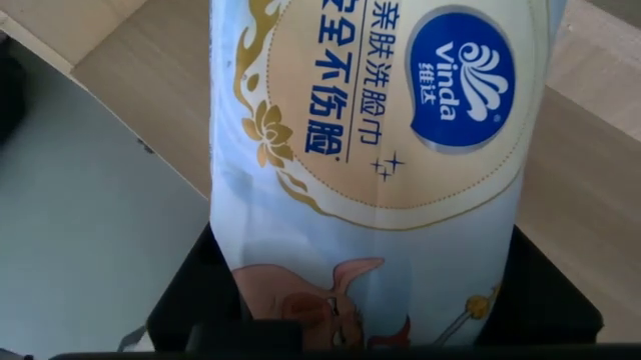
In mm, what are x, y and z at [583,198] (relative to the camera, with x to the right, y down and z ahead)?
(381, 28, 470)

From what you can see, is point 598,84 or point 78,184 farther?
point 78,184

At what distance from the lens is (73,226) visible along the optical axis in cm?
120.6

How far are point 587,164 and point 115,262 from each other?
1.346 meters

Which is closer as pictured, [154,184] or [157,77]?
[157,77]

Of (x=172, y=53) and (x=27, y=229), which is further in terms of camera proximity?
(x=27, y=229)

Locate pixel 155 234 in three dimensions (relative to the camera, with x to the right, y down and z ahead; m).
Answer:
(-0.586, 0.200, 1.177)

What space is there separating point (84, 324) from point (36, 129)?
0.817m

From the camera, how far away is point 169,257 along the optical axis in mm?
1153

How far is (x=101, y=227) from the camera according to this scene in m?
1.198

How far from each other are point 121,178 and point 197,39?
2.970ft

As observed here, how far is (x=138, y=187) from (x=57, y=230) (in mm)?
330

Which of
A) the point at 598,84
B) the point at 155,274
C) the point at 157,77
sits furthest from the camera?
the point at 155,274

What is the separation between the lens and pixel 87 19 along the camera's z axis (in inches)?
21.12

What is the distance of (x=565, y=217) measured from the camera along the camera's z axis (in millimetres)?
465

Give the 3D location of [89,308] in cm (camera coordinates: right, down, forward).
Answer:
(-78.6, 44.6, 112.0)

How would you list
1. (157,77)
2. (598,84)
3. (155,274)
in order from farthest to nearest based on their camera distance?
(155,274)
(157,77)
(598,84)

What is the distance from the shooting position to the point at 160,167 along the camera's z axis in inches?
48.97

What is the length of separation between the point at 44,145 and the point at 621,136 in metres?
1.756

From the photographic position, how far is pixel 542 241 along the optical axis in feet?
1.499

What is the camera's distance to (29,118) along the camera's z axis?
135.1 cm

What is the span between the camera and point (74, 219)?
3.981ft

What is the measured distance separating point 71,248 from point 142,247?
10.55 inches
